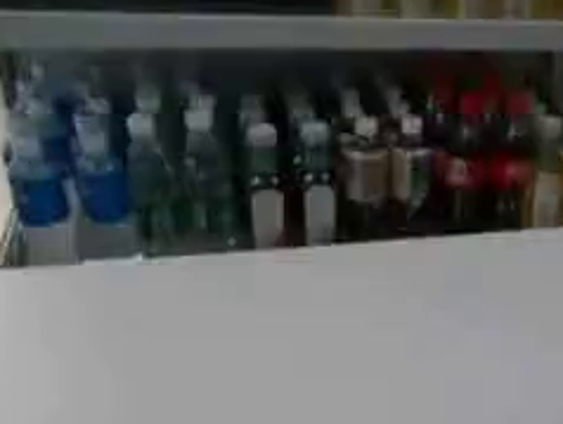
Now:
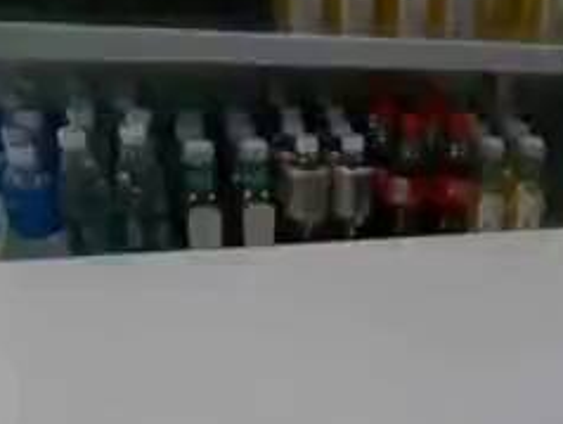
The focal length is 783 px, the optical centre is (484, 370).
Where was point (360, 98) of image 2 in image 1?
[418, 78]
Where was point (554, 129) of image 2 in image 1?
out of view
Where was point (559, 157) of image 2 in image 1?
out of view
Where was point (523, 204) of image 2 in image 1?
out of view
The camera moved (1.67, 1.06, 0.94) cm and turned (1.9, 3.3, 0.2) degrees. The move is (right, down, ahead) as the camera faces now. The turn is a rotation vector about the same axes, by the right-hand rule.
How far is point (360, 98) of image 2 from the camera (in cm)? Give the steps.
Match in image 1: (418, 78)
Lens distortion: small
Corrected for the turn = (418, 78) rotated by (-1.9, -3.3, -0.2) degrees = (372, 106)
Disparity in x = 372 - 360 = 12 px
Pixels from centre = 372 - 484 = -112 px
Depth = (focal length * move right - pixels from centre * move ahead) / disparity = (783 * 1.67 - (-112) * 0.94) / 12 = (1307.61 - (-105.28)) / 12 = 1412.89 / 12 = 117.7 cm
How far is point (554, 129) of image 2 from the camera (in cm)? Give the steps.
Match in image 1: out of view, so can't triangulate
Depth by eye ≈ 127.2 cm
